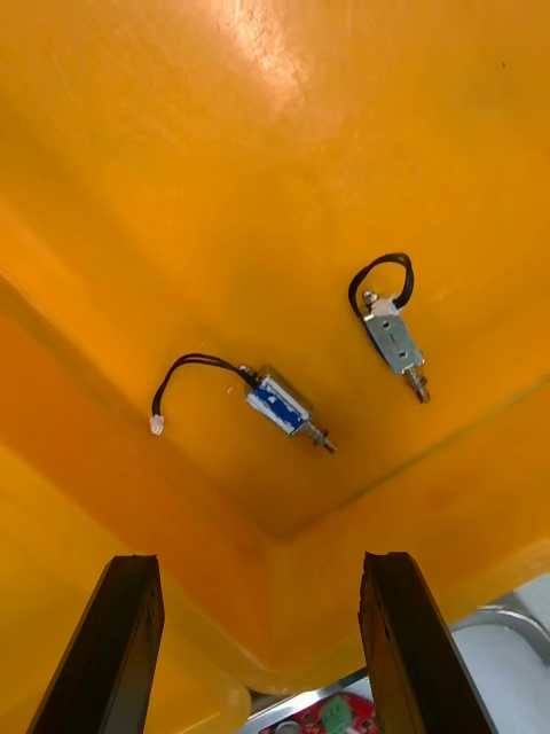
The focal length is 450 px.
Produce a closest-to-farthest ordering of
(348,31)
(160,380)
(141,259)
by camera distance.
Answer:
(348,31) < (141,259) < (160,380)

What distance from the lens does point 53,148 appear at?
0.17 metres

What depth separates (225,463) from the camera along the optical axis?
222 mm

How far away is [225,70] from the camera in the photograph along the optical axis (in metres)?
0.16

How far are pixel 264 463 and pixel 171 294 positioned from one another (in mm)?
94

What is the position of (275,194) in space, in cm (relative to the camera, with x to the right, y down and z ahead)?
(0.4, -6.3, 17.6)

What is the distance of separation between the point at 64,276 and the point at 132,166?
0.176 feet

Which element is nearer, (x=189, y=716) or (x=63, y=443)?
(x=63, y=443)

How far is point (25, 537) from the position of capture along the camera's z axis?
158mm

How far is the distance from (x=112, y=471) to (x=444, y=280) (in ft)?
0.51

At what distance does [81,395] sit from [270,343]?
8.4 centimetres

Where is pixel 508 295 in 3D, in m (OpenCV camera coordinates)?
(0.104, -0.026, 0.191)

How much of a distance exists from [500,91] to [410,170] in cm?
4.0

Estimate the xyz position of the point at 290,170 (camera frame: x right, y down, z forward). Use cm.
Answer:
(1.0, -7.1, 17.3)

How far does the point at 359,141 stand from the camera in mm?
169

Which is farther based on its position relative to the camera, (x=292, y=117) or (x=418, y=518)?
(x=418, y=518)

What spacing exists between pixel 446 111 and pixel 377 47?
3.4 cm

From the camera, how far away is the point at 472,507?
0.19 m

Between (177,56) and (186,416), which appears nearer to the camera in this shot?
(177,56)

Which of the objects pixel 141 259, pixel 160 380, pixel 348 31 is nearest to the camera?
pixel 348 31

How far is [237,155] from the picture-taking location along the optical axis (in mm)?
171

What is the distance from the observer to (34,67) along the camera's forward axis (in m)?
0.16

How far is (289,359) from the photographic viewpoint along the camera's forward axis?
202 mm
